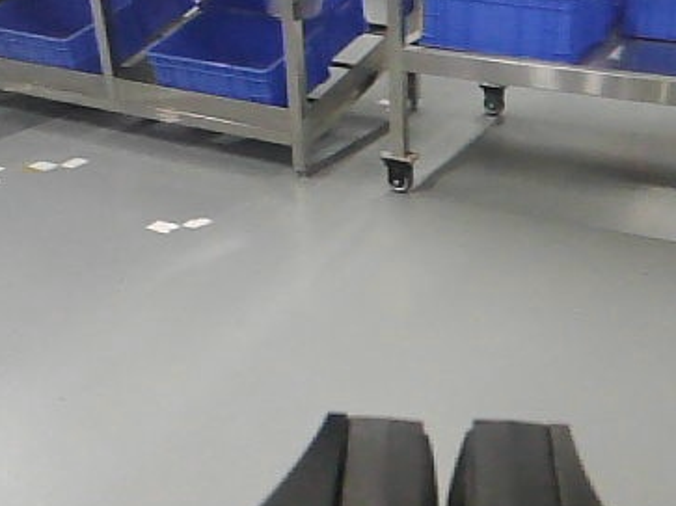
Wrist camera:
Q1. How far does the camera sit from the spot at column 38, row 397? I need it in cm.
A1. Approximately 168.0 cm

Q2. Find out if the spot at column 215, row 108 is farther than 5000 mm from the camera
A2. No

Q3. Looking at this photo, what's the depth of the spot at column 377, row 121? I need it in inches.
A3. Approximately 112.2 in

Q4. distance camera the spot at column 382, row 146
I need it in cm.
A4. Approximately 268.1 cm

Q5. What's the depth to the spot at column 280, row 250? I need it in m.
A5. Approximately 2.146 m

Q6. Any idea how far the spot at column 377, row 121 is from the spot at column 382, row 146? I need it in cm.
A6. Approximately 19.3 cm

